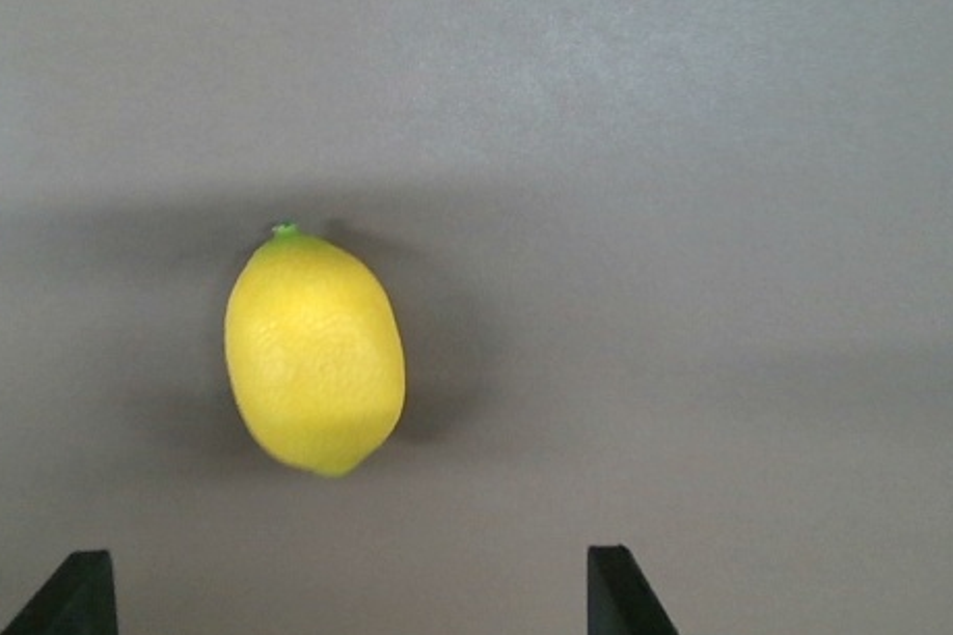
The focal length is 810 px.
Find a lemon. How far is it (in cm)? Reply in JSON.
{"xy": [314, 362], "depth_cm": 26.5}
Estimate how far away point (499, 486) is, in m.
0.33
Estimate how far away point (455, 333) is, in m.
0.32
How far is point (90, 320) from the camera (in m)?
0.33
